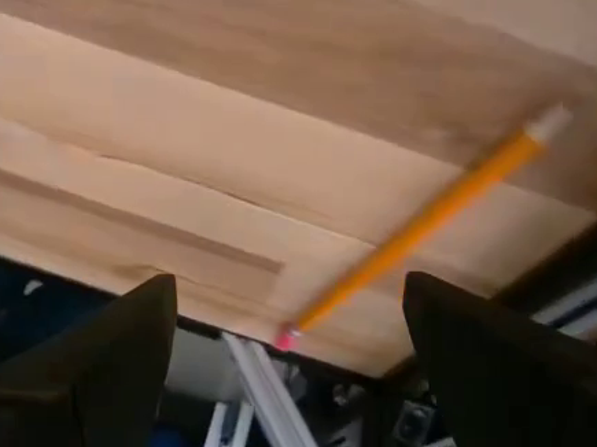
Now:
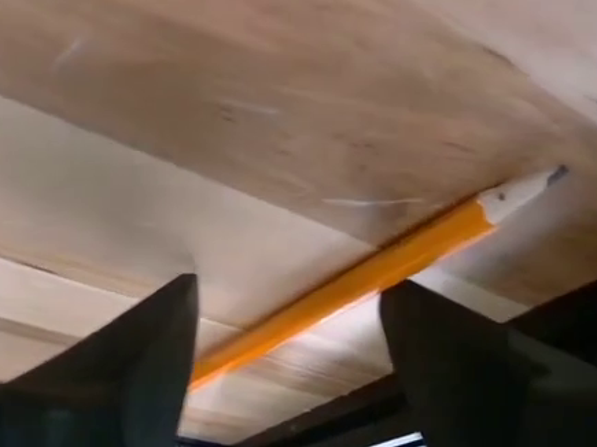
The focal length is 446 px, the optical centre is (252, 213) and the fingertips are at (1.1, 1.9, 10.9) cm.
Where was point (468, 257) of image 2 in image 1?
[531, 171]
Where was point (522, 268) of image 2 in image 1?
[575, 176]
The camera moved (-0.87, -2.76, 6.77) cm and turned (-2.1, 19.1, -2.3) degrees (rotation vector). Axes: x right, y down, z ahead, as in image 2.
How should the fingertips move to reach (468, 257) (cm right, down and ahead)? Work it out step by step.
Same point in image 1: (531, 171)
Lens distortion: small
With the camera's turn undone = (531, 171) rotated by (2.1, -19.1, 2.3) degrees = (356, 168)
Parallax in x = 356 - 468 = -112 px
Pixels from centre = 356 - 252 = 104 px
Depth = (focal length * move right - pixels from centre * move ahead) / parallax = (446 * (-0.87) - 104 * 6.77) / (-112) = (-388.02 - 704.08) / (-112) = -1092.1 / (-112) = 9.8 cm
Right of the camera = (x - centre x) * depth / focal length = (468 - 252) * 9.8 / 446 = 4.7 cm
Down from the camera = (y - centre y) * depth / focal length = (257 - 213) * 9.8 / 446 = 1.0 cm
From the fingertips = (right, down, depth) - fingertips = (4.7, 1.0, 9.8) - (1.1, 1.9, 10.9) = (3.6, -0.9, -1.1) cm
Would closing now pinch that exact spot? maybe
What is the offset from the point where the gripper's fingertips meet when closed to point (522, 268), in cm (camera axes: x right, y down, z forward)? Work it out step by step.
Same point in image 1: (575, 176)
Lens distortion: small
With the camera's turn undone = (575, 176) rotated by (2.1, -19.1, 2.3) degrees = (389, 175)
Parallax in x = 389 - 522 = -133 px
Pixels from centre = 389 - 252 = 137 px
Depth = (focal length * move right - pixels from centre * move ahead) / parallax = (446 * (-0.87) - 137 * 6.77) / (-133) = (-388.02 - 927.49) / (-133) = -1315.51 / (-133) = 9.9 cm
Right of the camera = (x - centre x) * depth / focal length = (522 - 252) * 9.9 / 446 = 6.0 cm
Down from the camera = (y - centre y) * depth / focal length = (268 - 213) * 9.9 / 446 = 1.2 cm
From the fingertips = (right, down, depth) - fingertips = (6.0, 1.2, 9.9) - (1.1, 1.9, 10.9) = (4.9, -0.7, -1.0) cm
Would closing now pinch that exact spot? no
